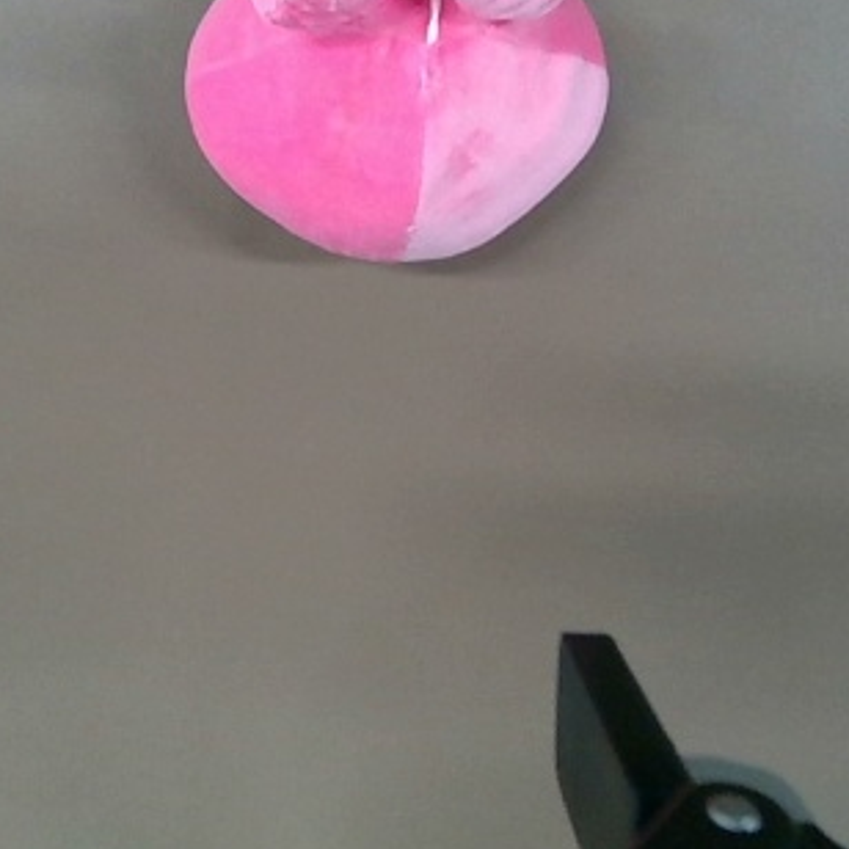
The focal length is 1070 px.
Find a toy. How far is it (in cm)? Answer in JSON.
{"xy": [395, 75], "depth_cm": 40.0}
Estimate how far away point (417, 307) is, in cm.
56.3
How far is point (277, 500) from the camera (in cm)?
58.2
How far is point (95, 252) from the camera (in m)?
0.562
